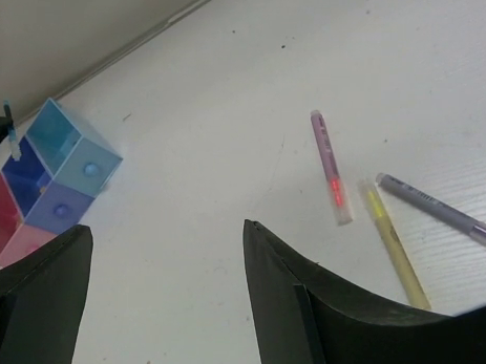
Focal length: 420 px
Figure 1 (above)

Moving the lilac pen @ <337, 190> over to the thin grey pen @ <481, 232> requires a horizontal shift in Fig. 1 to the right.
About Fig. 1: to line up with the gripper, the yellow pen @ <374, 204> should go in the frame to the left.
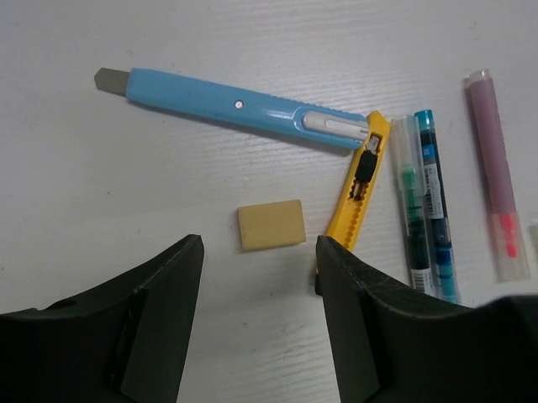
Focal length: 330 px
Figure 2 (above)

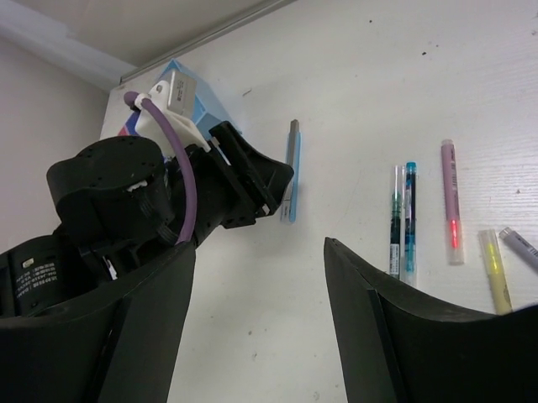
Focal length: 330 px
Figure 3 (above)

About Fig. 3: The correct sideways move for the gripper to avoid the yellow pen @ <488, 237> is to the left.
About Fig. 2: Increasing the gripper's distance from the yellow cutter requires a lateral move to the left.
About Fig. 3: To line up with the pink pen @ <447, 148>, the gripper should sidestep right.
